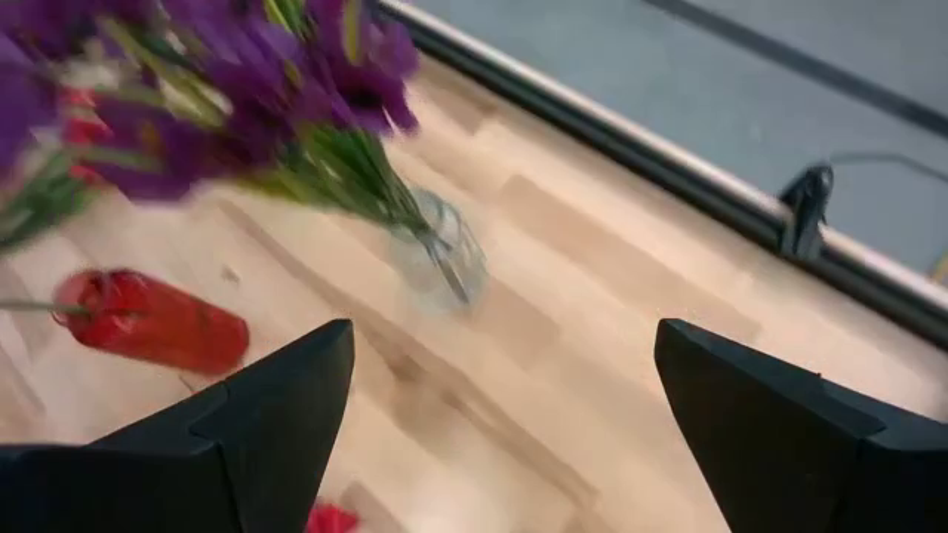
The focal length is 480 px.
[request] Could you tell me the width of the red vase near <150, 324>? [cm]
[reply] around 5.2 cm
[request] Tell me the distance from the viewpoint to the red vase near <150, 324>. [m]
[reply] around 0.295 m
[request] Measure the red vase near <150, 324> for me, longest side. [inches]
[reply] around 5.1 in
